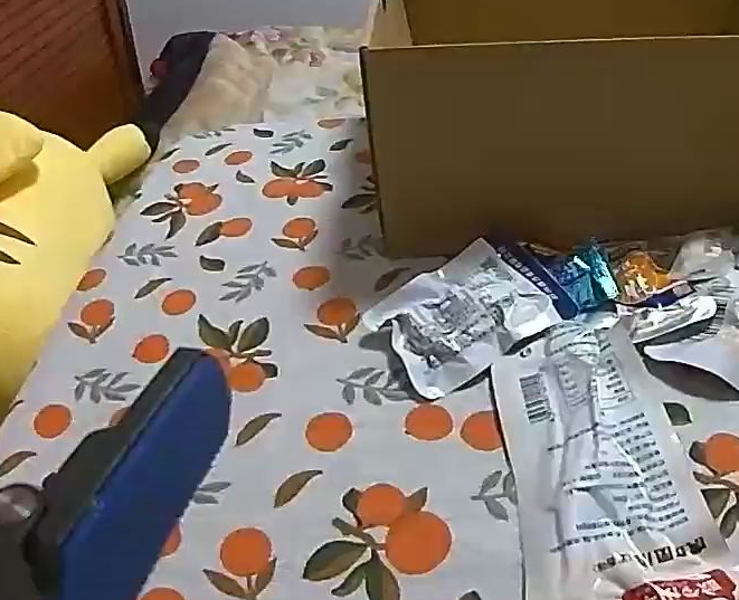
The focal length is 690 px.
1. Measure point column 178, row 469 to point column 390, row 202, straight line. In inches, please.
That's roughly 10.6 inches.
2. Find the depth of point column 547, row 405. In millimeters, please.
It's roughly 275 millimeters from the lens.
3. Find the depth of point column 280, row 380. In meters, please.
Its depth is about 0.319 meters.
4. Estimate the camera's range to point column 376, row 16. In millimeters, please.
Somewhere near 350 millimeters.
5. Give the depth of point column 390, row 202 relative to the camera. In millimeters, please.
It's roughly 354 millimeters from the lens.
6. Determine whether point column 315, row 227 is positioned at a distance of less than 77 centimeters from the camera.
Yes.
